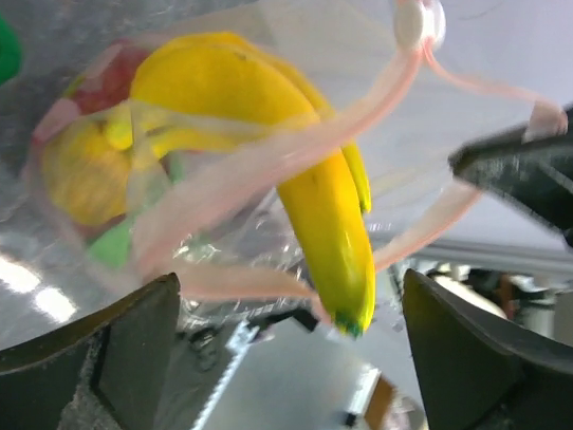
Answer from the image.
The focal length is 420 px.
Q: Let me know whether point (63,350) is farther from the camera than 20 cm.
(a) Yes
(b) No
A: b
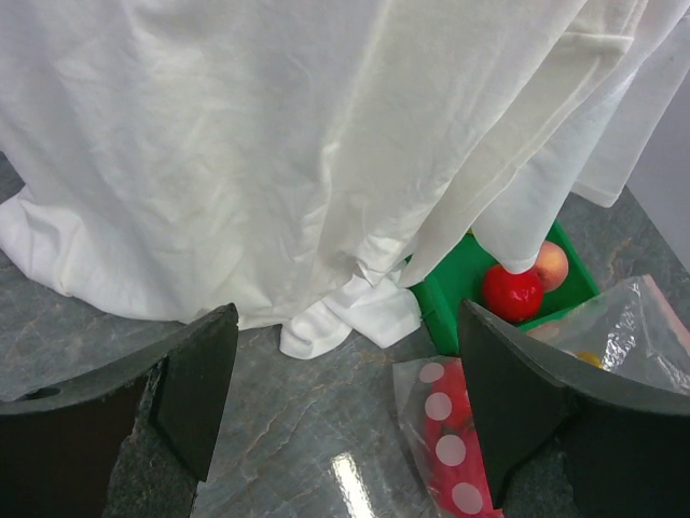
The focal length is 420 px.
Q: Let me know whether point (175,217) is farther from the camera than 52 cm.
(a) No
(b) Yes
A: a
